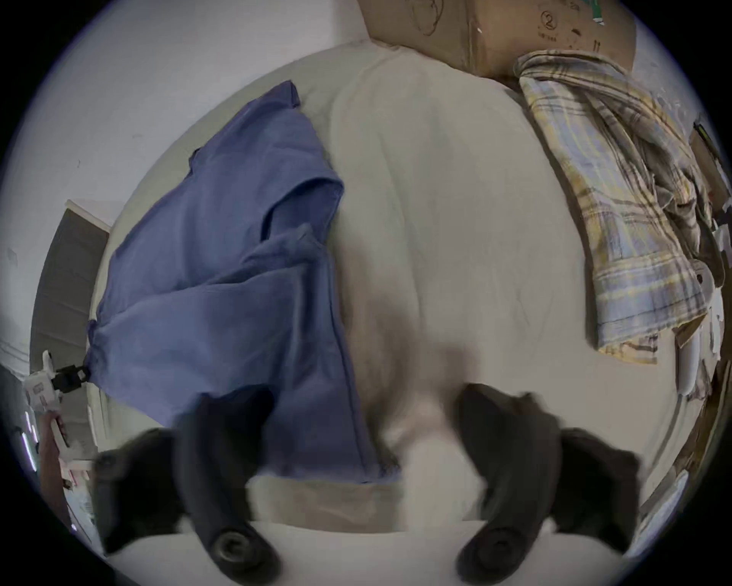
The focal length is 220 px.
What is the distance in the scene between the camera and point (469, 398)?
87 millimetres

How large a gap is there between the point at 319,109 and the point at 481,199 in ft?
0.721

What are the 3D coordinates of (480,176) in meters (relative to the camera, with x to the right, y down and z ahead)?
(0.080, -0.082, 0.123)

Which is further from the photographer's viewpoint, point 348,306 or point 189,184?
point 189,184

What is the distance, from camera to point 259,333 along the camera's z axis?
0.116 meters

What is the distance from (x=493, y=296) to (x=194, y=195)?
294 mm

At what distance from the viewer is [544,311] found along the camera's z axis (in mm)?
93

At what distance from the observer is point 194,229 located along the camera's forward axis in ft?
0.550

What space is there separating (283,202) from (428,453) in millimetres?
183

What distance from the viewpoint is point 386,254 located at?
0.398 feet

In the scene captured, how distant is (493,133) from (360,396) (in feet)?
0.736

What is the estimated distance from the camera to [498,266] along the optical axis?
0.346 ft

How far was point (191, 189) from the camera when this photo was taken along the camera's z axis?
0.613 ft

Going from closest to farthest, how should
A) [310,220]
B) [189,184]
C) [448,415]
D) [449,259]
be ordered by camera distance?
[448,415]
[449,259]
[310,220]
[189,184]

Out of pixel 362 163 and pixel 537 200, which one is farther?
pixel 362 163

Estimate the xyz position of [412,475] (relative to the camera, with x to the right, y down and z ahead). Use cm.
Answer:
(2.5, 9.6, 8.6)

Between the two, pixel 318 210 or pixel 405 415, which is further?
pixel 318 210

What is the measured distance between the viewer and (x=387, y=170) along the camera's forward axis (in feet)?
0.457

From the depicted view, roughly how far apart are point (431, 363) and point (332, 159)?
16.7 centimetres

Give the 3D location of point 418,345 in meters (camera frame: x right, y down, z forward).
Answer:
(0.026, 0.026, 0.105)

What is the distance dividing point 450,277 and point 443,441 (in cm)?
8.6

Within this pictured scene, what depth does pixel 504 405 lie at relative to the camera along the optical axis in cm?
6.4

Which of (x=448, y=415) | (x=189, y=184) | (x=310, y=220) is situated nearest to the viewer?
(x=448, y=415)
